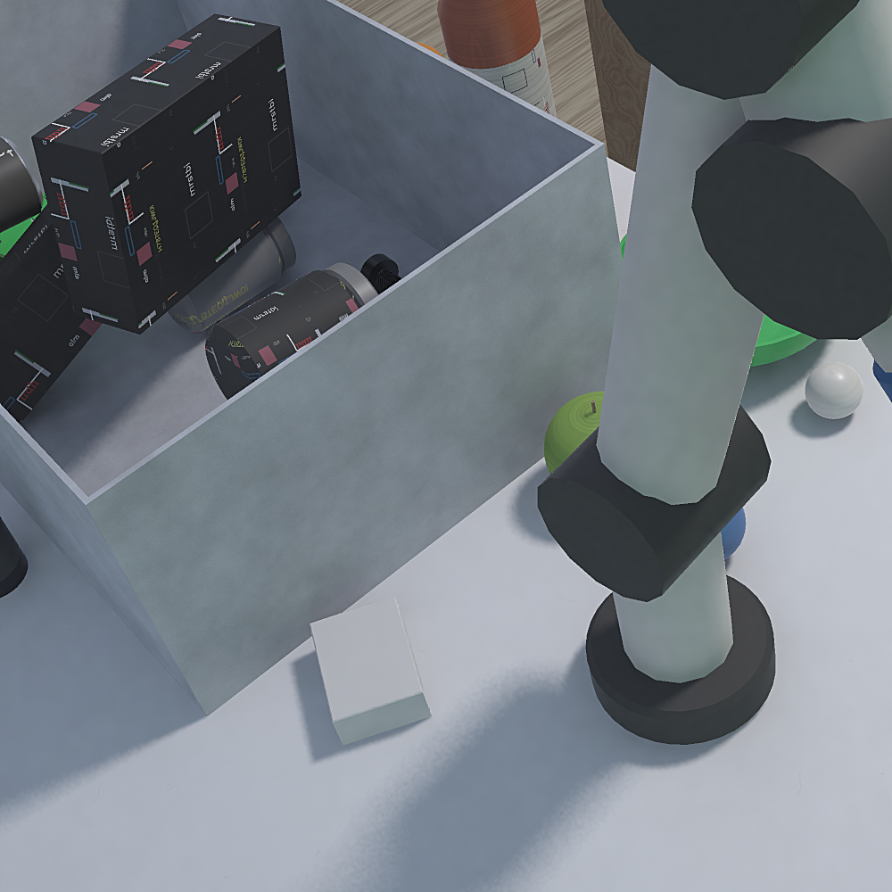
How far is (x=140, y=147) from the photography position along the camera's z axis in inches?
42.20

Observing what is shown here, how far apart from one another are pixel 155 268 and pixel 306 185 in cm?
30.8

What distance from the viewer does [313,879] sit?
3.067ft

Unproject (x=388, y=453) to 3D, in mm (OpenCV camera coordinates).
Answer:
(-38, 5, 1016)

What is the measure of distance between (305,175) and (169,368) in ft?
0.824

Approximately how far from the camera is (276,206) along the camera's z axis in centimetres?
124.5

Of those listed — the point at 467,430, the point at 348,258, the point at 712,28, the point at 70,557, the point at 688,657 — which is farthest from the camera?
the point at 348,258

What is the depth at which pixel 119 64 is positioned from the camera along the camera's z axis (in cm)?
143.6

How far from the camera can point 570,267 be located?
103.9 cm

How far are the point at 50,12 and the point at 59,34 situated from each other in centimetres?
2.2

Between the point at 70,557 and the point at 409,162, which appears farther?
the point at 409,162

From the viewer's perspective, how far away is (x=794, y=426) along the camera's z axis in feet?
3.603

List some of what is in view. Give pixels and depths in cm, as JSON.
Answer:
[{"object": "ball", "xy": [834, 390], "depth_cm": 106.7}]

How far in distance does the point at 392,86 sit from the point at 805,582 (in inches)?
19.23

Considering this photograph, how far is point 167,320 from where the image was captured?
1.313 meters

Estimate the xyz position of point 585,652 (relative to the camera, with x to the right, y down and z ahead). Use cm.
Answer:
(9.0, 13.3, 100.5)

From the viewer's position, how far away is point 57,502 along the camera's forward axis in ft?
3.219

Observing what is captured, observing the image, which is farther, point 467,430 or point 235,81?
point 235,81
